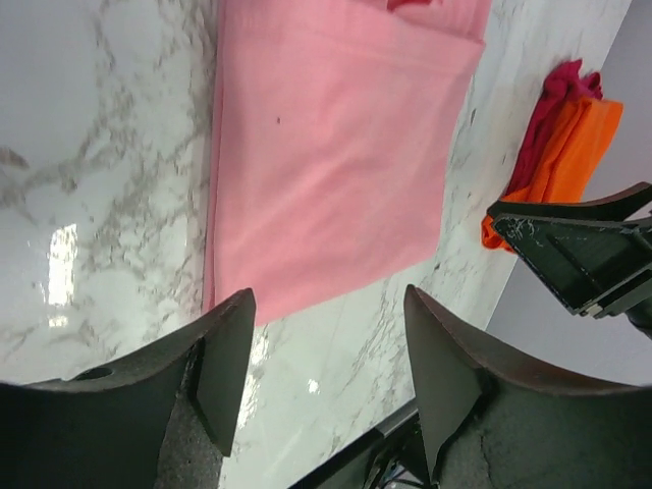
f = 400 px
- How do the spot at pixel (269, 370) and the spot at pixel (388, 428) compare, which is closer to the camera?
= spot at pixel (269, 370)
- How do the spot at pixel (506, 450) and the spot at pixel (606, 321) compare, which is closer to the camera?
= spot at pixel (506, 450)
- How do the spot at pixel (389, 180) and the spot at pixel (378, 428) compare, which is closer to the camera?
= spot at pixel (389, 180)
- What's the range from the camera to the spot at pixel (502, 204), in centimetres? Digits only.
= 32.9
